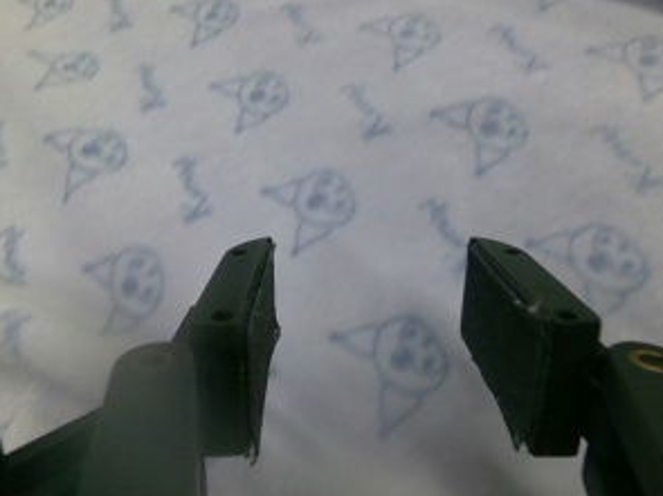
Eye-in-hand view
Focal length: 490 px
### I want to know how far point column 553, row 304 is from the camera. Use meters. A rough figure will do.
0.07 m

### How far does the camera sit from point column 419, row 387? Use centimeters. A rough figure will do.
13 cm

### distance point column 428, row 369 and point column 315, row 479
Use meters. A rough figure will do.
0.04 m

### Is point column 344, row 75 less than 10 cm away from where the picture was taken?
no

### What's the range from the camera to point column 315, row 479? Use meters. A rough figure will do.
0.13 m

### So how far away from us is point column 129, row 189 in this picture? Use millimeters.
174 mm

